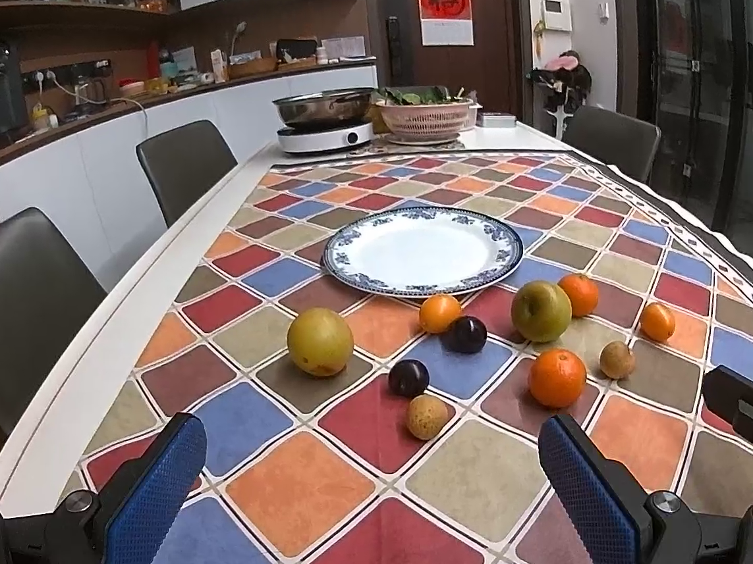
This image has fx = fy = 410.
If a pan meant to centre the green pear @ (541, 311) went the right way but far too far, which edge of the view would the green pear @ (541, 311) drift toward, left or right?
Left

When a scanner sweeps this picture from top to bottom, does it reach the small tan fruit @ (426, 416) earlier than the small orange @ (657, 322)?
No

If this shot were printed on clear film and looked at from the back, would the small orange @ (657, 322) appear on the left or right of the dark plum?
Left

If you traced a finger across the picture starting from its right side, would it hit the dark plum after the small orange @ (657, 322)?
Yes

If the small tan fruit @ (426, 416) started tipping sideways toward the green pear @ (541, 311), which side of the small tan fruit @ (426, 416), right or left as the camera sees it, would need a brace?
Right

